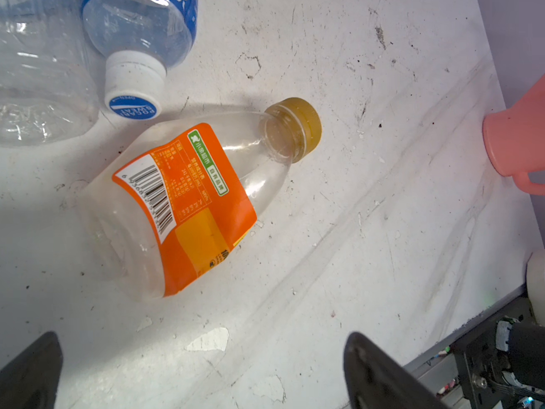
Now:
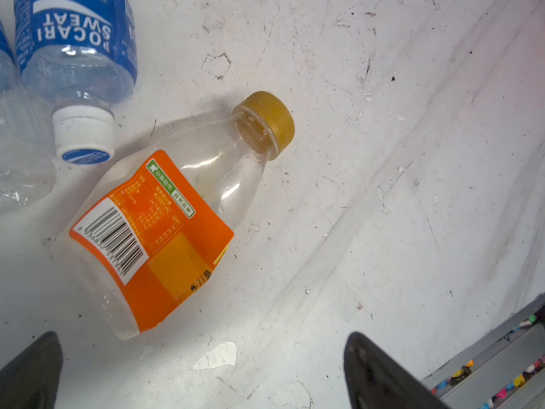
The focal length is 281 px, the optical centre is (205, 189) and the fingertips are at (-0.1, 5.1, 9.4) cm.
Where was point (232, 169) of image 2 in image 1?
[262, 160]
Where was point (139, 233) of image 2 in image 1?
[171, 199]
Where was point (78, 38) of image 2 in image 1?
out of view
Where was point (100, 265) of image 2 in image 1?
[143, 217]
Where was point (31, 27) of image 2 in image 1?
out of view
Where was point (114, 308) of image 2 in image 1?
[148, 264]
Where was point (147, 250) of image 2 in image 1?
[175, 217]
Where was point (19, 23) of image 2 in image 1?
out of view
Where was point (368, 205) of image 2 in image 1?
[350, 227]
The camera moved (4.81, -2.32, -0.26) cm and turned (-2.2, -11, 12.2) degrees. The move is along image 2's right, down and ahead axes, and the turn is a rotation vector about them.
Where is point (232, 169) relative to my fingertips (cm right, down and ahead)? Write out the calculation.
Match in image 1: (262, 160)
Lens distortion: small
With the camera's turn undone = (262, 160) rotated by (2.2, 11, -12.2) degrees = (312, 129)
Disparity in x = 312 − 232 = 80 px
Pixels from centre = 312 − 205 = 107 px
Depth = (focal length × move right − pixels from centre × move ahead) ÷ disparity = (281 × 4.81 − 107 × (-0.26)) ÷ 80 = (1351.61 − (-27.82)) ÷ 80 = 1379.43 ÷ 80 = 17.2 cm
Right of the camera = (x − centre x) × depth ÷ focal length = (232 − 205) × 17.2 ÷ 281 = 1.7 cm
Down from the camera = (y − centre y) × depth ÷ focal length = (169 − 189) × 17.2 ÷ 281 = -1.2 cm
From the fingertips = (right, down, depth) − fingertips = (1.7, -1.2, 17.2) − (-0.1, 5.1, 9.4) = (1.8, -6.3, 7.8) cm
Would the fingertips close on that exact spot? no
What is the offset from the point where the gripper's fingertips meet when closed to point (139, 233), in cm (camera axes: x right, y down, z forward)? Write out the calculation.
Match in image 1: (171, 199)
Lens distortion: small
With the camera's turn undone = (171, 199) rotated by (2.2, 11, -12.2) degrees = (226, 189)
Disparity in x = 226 − 139 = 87 px
Pixels from centre = 226 − 205 = 21 px
Depth = (focal length × move right − pixels from centre × move ahead) ÷ disparity = (281 × 4.81 − 21 × (-0.26)) ÷ 87 = (1351.61 − (-5.46)) ÷ 87 = 1357.07 ÷ 87 = 15.6 cm
Right of the camera = (x − centre x) × depth ÷ focal length = (139 − 205) × 15.6 ÷ 281 = -3.7 cm
Down from the camera = (y − centre y) × depth ÷ focal length = (233 − 189) × 15.6 ÷ 281 = 2.4 cm
From the fingertips = (right, down, depth) − fingertips = (-3.7, 2.4, 15.6) − (-0.1, 5.1, 9.4) = (-3.6, -2.7, 6.2) cm
Would the fingertips close on that exact spot? no
